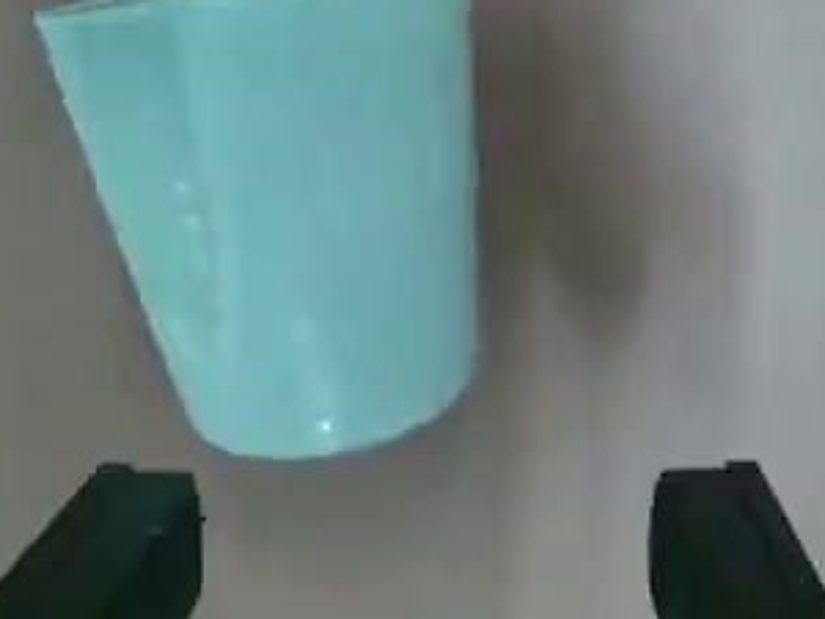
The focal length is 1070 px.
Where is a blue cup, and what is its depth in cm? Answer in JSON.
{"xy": [276, 116], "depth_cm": 16.5}
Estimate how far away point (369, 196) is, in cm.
17.4
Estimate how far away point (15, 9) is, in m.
0.232
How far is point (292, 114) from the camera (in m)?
0.165
